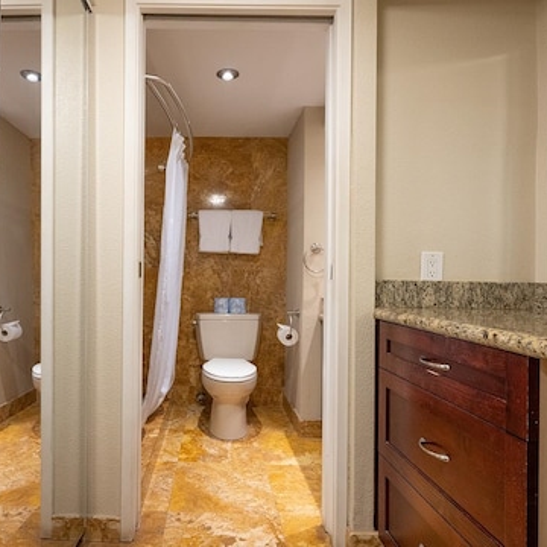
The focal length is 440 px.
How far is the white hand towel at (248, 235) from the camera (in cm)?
353.9
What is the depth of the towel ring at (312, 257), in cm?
298.8
